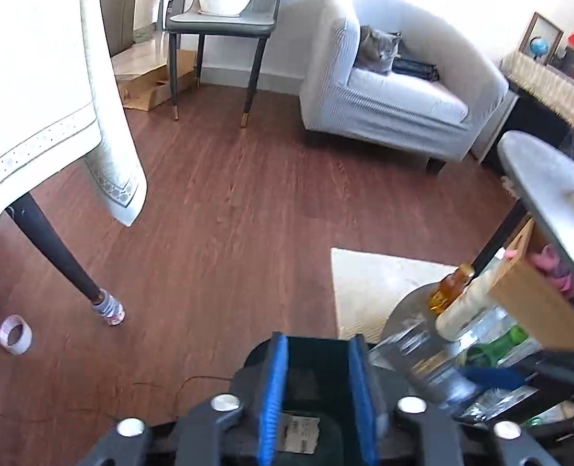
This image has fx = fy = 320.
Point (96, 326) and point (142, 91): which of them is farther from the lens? Point (142, 91)
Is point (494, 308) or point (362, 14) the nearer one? Point (494, 308)
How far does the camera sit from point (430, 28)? 1140 millimetres
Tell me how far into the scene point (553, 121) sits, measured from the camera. 1217 millimetres
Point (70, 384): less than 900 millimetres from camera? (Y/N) Y
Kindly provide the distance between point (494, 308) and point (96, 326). 802 millimetres
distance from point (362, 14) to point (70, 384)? 1585 millimetres
